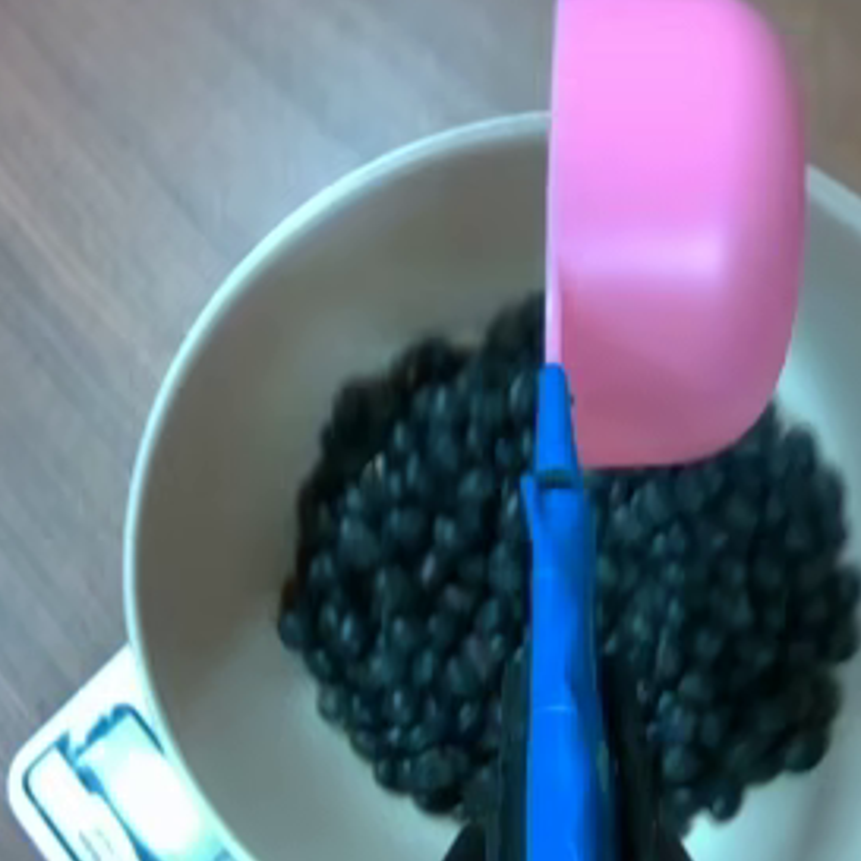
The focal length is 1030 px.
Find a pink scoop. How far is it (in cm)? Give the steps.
Pixel: (679, 165)
Edges: (551, 210), (804, 216)
Apparent size = sqrt((804 - 551)**2 + (216 - 210)**2) = 253 px
Physical size ~ 3.4 cm
Depth = focal length * physical size / apparent size = 1030 * 3.4 / 253 = 13.8 cm
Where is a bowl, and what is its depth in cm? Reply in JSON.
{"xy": [405, 250], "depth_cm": 22.8}
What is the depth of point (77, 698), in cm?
27.5
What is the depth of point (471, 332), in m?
0.256
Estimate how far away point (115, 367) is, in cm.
31.9
